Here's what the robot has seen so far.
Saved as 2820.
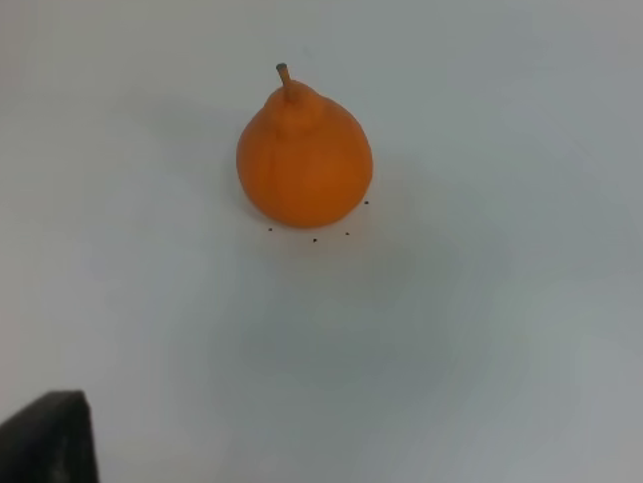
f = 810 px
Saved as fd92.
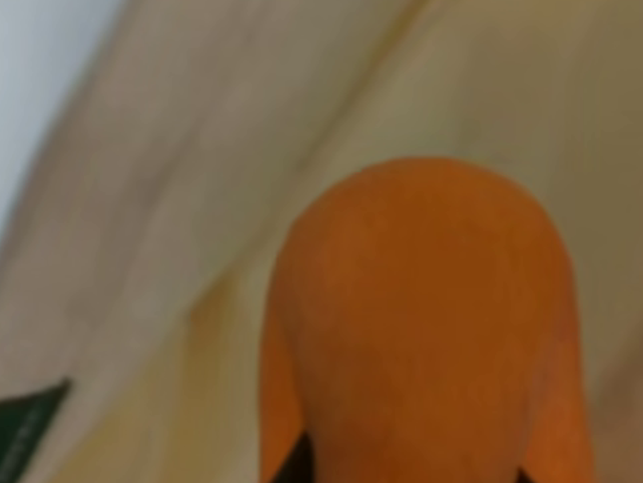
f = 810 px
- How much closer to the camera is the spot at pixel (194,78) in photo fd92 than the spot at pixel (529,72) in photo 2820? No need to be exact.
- 334 millimetres
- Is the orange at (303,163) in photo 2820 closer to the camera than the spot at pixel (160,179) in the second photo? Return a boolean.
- false
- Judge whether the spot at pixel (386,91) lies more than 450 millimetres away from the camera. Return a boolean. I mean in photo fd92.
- false
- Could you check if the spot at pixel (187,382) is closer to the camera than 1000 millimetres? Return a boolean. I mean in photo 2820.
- true
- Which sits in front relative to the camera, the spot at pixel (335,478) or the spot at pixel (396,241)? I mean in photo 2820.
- the spot at pixel (335,478)
